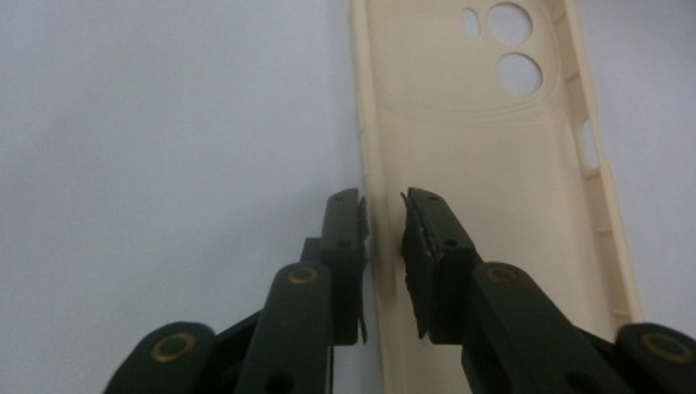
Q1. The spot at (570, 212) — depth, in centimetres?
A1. Somewhere near 12.1 centimetres.

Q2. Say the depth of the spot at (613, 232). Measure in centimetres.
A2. The spot at (613, 232) sits about 11.7 centimetres away.

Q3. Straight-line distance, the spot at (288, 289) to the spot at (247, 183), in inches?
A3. I'd say 2.2 inches.

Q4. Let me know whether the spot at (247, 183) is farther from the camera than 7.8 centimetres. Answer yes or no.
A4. Yes

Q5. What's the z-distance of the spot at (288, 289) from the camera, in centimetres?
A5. I'd estimate 6.2 centimetres.

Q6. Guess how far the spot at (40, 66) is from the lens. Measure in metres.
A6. 0.108 metres or so.

